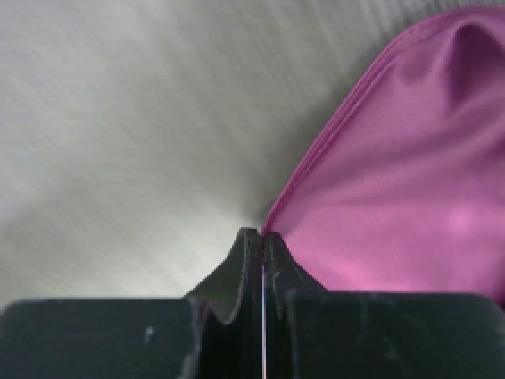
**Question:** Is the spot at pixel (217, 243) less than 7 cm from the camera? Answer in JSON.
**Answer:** {"value": false}

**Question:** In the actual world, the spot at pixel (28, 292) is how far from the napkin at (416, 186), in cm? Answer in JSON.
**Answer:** {"value_cm": 19.3}

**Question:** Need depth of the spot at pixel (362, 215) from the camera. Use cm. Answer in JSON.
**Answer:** {"value_cm": 15.2}

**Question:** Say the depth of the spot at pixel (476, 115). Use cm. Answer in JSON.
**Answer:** {"value_cm": 13.1}

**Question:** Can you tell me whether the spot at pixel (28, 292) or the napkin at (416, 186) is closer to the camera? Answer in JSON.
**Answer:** {"value": "napkin at (416, 186)"}

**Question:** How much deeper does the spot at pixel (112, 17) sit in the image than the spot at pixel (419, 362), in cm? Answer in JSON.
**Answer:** {"value_cm": 9.8}

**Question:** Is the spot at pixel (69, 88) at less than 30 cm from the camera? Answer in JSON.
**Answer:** {"value": true}

